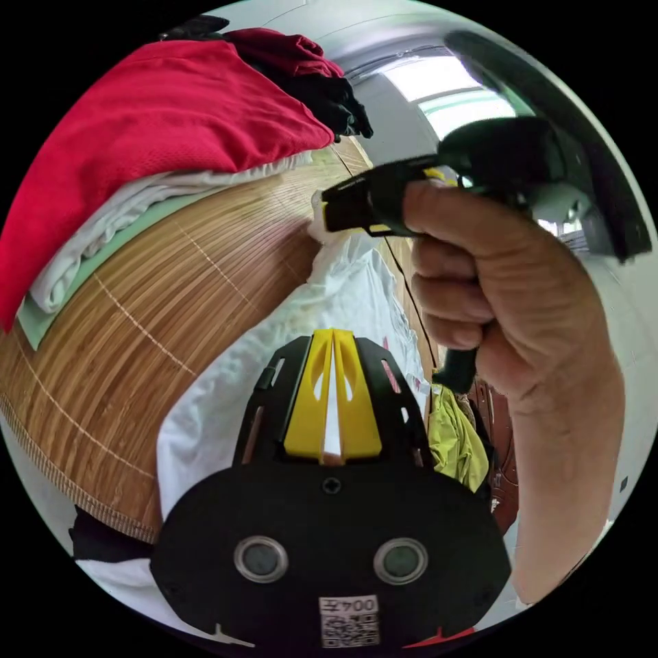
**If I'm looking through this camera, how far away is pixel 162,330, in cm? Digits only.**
10.3

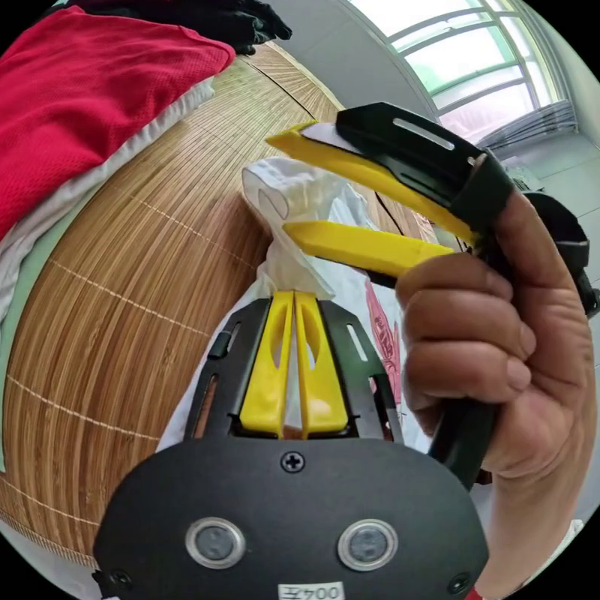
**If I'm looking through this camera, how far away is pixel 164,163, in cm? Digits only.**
15.5

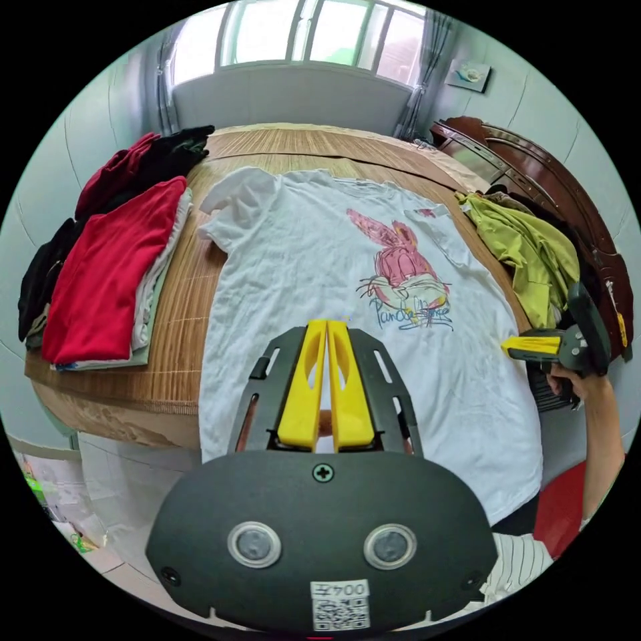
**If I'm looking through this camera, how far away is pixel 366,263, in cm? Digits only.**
33.3

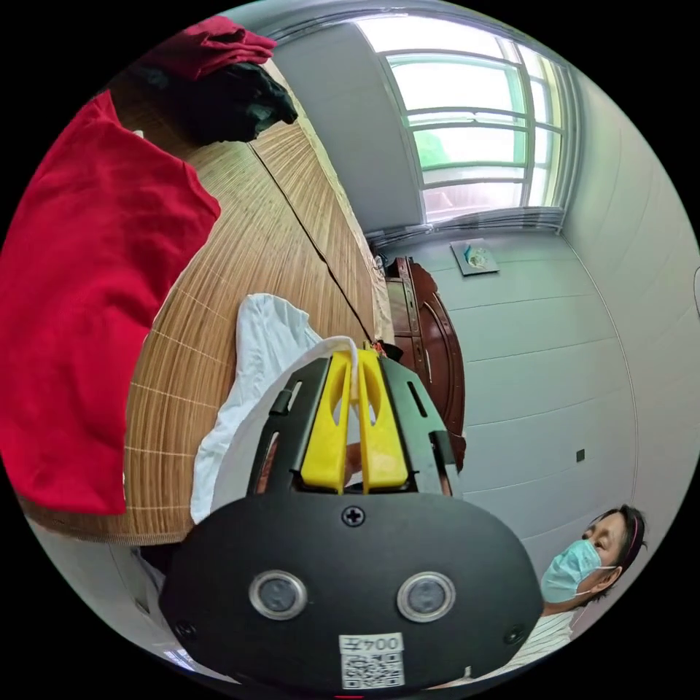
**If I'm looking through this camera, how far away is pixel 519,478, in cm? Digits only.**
136.7

